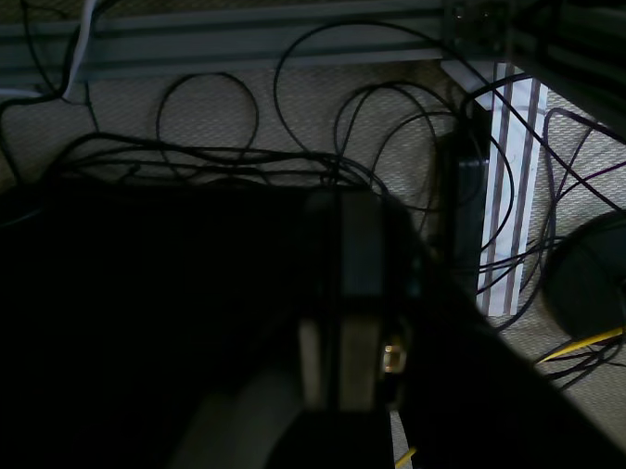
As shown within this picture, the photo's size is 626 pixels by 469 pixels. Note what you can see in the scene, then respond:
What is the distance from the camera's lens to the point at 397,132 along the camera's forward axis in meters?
0.65

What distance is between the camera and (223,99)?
648mm

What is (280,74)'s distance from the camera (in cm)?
62.9

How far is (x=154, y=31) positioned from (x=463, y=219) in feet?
1.36

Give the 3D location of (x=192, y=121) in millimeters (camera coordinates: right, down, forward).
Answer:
(-152, -143, 666)

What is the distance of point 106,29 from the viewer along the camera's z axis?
0.57m

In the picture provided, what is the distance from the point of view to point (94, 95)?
0.66 m

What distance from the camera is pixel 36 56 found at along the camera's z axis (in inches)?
23.13

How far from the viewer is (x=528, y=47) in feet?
1.35

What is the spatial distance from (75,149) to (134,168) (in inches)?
3.06

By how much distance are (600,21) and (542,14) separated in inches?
2.82

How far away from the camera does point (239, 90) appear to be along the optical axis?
0.64m

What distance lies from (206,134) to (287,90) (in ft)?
0.40

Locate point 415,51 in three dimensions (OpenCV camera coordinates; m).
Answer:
(0.111, -0.194, 0.540)

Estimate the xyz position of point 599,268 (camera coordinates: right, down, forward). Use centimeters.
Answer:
(38.7, 4.6, 65.1)

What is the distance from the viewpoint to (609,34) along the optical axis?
0.29 meters

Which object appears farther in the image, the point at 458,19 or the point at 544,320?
the point at 544,320

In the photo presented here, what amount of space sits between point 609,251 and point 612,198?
70mm

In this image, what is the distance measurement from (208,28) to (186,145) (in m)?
0.17
